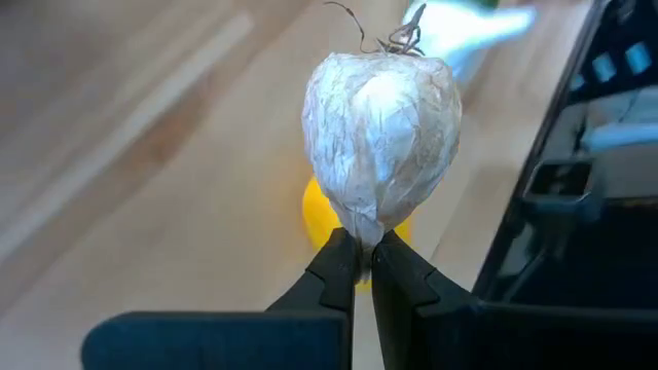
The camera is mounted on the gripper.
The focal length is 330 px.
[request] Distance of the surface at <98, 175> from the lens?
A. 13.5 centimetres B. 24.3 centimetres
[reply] A. 13.5 centimetres
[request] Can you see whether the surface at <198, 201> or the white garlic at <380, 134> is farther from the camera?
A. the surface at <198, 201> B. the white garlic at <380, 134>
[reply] A. the surface at <198, 201>
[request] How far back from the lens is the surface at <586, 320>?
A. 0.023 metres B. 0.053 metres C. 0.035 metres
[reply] C. 0.035 metres
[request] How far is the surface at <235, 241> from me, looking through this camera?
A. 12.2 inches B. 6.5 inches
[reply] B. 6.5 inches
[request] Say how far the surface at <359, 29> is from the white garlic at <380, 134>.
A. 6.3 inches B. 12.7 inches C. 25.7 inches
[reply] A. 6.3 inches
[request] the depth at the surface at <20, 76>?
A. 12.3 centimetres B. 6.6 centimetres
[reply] A. 12.3 centimetres
